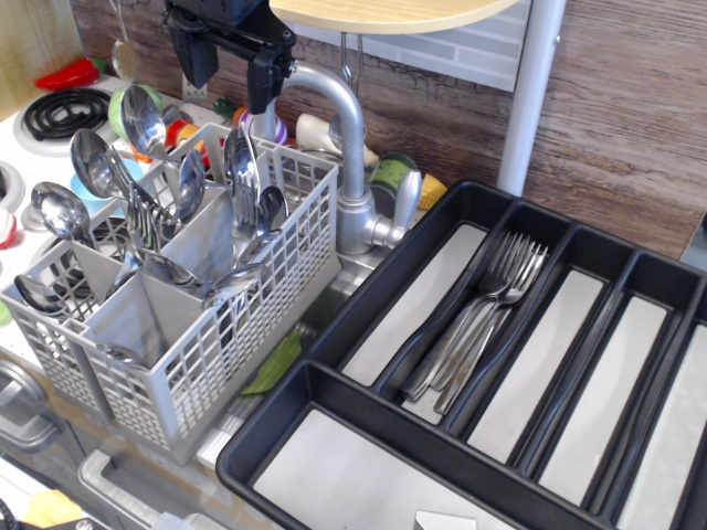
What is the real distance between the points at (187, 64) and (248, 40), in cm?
5.2
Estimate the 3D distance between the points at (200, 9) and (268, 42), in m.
0.049
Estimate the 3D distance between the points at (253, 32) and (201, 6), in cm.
3.6
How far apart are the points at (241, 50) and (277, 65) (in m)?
0.028
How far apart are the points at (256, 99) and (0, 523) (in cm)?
30.4
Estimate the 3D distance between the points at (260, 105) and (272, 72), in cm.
2.9
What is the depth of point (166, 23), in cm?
46.2
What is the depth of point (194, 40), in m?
0.459
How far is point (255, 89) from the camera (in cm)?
45.4
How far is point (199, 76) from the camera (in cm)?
48.4
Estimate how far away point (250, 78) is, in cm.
44.8
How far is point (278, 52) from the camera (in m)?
0.440
